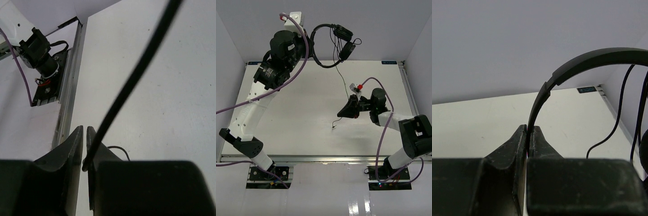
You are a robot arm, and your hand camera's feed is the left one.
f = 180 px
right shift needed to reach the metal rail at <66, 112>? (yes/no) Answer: No
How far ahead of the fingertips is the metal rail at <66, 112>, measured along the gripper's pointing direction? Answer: 197 millimetres
